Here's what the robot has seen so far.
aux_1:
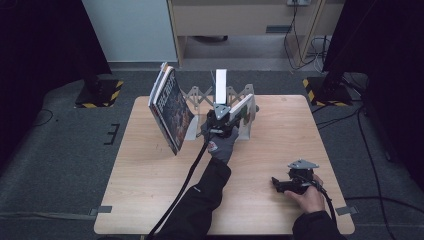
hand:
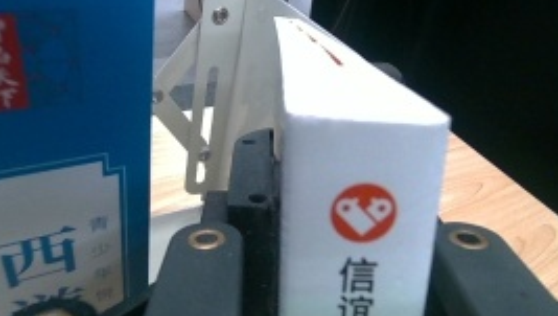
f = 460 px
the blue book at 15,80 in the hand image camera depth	5cm
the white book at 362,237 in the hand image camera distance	6cm
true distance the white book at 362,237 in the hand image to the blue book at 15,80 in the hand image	4cm
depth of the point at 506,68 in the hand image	117cm
